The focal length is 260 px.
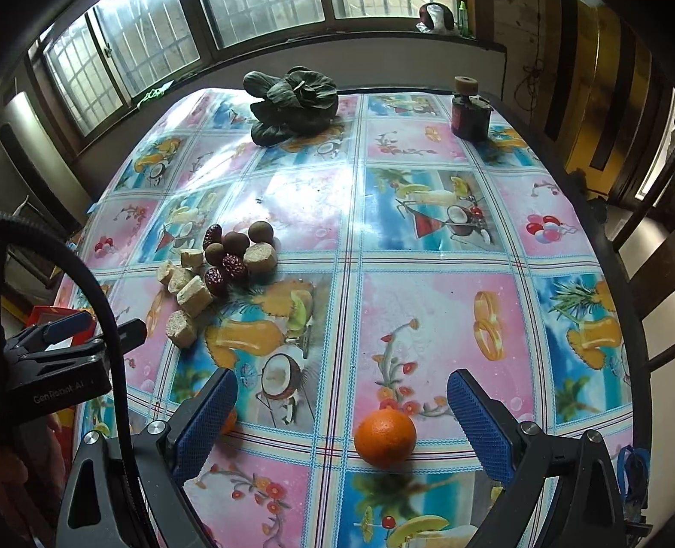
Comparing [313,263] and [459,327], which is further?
[313,263]

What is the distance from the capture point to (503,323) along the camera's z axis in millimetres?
165

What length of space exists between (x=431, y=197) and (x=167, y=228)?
32.4 centimetres

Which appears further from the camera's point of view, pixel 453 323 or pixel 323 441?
pixel 453 323

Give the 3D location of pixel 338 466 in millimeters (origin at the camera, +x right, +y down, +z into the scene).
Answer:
(0, 118, 132)

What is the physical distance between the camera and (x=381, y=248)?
0.220 m

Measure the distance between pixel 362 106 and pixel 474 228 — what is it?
337mm

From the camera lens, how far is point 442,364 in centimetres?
15.9

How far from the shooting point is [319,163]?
311 mm

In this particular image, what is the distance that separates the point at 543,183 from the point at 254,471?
15.97 inches

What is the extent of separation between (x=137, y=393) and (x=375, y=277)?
0.790 feet

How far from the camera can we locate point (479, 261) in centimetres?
19.8

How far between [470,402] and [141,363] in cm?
26.5

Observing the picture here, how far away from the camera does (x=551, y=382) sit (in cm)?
13.3

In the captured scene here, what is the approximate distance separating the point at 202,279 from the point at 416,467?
0.239 metres

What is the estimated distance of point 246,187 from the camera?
307 mm

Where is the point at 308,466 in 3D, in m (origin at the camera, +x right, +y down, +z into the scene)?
(-0.019, 0.120, 0.134)

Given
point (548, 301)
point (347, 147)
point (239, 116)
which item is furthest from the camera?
point (239, 116)

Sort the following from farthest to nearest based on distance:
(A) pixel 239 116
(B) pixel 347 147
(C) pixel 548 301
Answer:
(A) pixel 239 116 > (B) pixel 347 147 > (C) pixel 548 301

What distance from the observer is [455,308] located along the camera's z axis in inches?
7.07

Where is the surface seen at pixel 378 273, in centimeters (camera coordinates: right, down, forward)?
(3.2, -0.1, 20.7)

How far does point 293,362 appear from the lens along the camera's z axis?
177 millimetres
